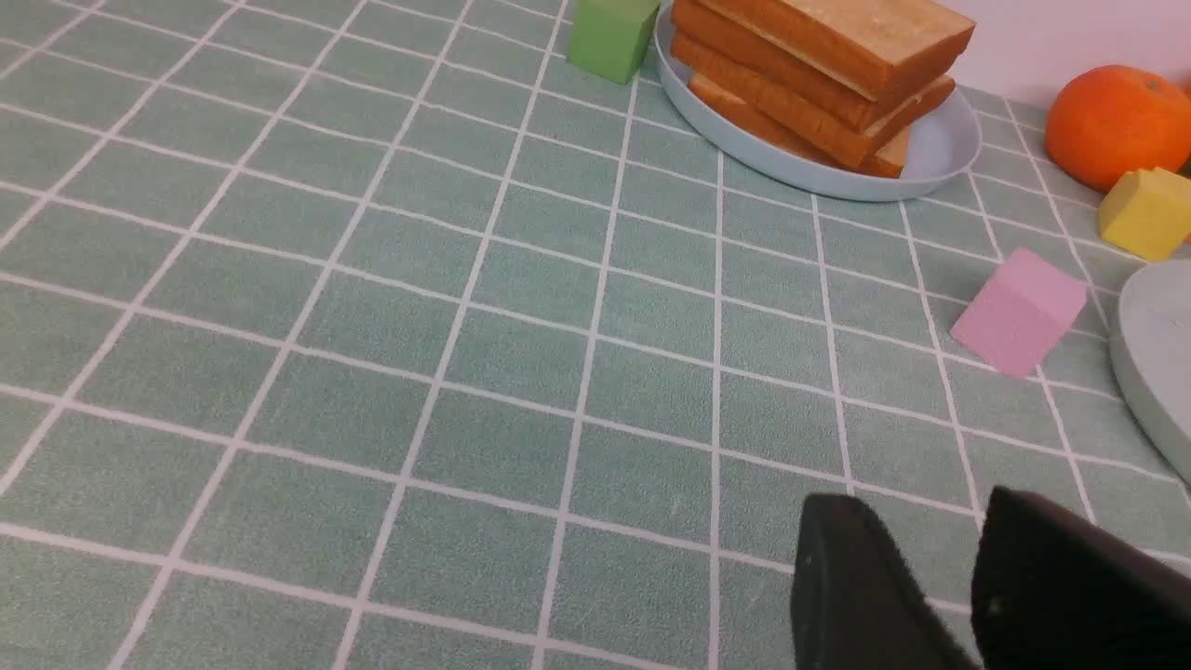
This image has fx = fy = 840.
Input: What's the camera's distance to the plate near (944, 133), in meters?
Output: About 0.480m.
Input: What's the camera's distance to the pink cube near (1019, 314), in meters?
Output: About 0.340m.
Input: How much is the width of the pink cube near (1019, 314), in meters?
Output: About 0.035m.
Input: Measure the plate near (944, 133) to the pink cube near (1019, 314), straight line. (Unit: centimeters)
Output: About 18.0cm.
